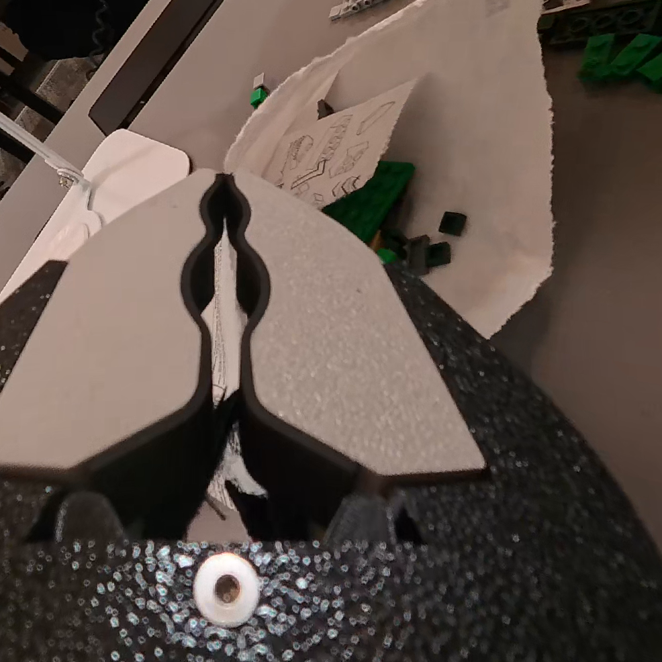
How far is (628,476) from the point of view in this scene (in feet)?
0.54

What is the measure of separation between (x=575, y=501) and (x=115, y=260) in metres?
0.07

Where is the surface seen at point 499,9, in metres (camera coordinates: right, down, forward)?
(0.046, -0.089, 0.146)

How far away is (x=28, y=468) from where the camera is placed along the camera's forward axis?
2.46 inches

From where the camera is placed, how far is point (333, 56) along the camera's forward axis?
6.47 inches

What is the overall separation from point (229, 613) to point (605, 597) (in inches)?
1.45

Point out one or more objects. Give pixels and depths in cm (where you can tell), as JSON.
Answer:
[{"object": "torn white paper bag", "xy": [462, 115], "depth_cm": 17.1}, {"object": "green plate", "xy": [374, 193]}]

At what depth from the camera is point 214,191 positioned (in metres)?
0.11

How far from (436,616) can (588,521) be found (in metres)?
0.02

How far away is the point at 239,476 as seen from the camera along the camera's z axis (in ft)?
0.67

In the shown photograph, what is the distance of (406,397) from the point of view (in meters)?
0.08

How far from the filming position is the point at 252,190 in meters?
0.11

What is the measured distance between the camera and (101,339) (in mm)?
77

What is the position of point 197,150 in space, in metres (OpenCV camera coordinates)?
(-0.091, -0.121, 0.340)
